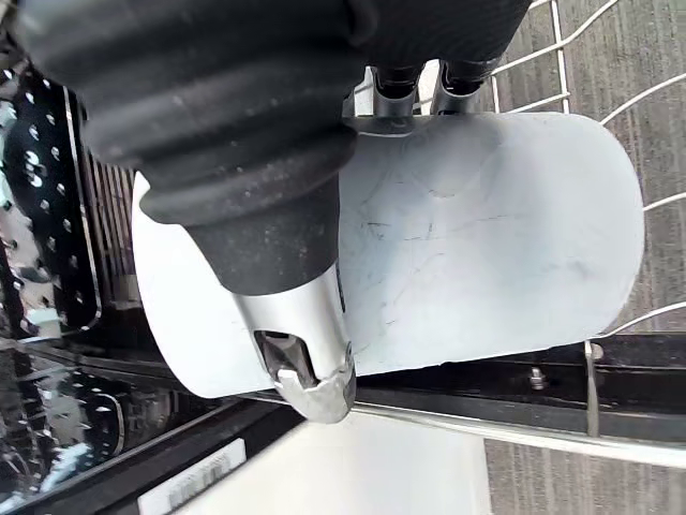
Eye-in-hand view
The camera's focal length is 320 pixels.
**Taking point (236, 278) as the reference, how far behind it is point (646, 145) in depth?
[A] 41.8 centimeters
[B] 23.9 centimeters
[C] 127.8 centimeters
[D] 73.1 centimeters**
[A]

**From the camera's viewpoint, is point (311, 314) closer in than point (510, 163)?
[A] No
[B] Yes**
[B]

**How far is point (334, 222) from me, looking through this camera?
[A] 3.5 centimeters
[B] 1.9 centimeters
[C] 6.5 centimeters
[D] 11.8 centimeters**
[C]

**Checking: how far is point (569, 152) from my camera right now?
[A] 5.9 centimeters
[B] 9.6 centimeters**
[B]

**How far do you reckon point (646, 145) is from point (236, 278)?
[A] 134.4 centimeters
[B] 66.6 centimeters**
[B]

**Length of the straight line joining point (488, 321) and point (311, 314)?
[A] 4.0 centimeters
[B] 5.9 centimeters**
[B]

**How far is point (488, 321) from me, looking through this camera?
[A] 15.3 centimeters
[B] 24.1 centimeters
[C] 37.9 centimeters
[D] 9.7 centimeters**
[D]

